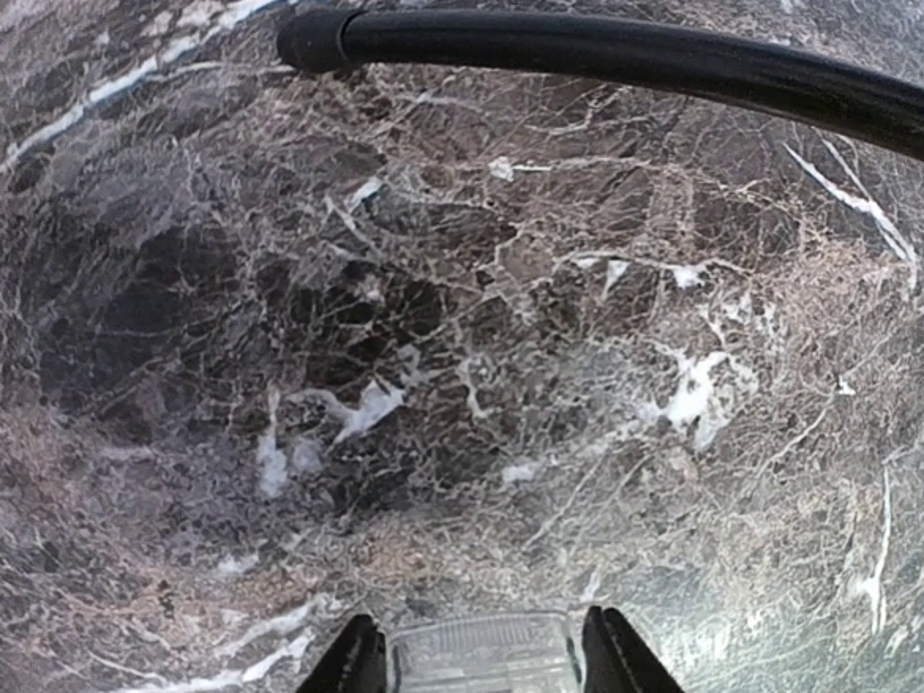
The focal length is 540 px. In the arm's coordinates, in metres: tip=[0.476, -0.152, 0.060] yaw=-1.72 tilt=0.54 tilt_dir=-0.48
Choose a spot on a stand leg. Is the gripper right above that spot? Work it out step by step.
Stand leg: at (615, 56)
Where the gripper would land: (456, 571)
Offset right in the picture ≈ 0.022 m
Offset up in the picture ≈ 0.105 m
Picture right, in the arm's axes = (cos(yaw), sin(yaw)) = (cos(-1.72), sin(-1.72)) = (-0.149, -0.989)
Picture up, in the arm's axes = (-sin(yaw), cos(yaw)) = (0.989, -0.149)
Move = offset right × picture right + offset up × picture up = 0.022 × (-0.149, -0.989) + 0.105 × (0.989, -0.149) = (0.101, -0.037) m
New position = tip + move = (0.476, -0.152) + (0.101, -0.037) = (0.577, -0.189) m
Distance to move = √(0.101² + (-0.037)²) = 0.108 m
Lined up (within 0.02 m)? 0.108 ≥ 0.02, so no
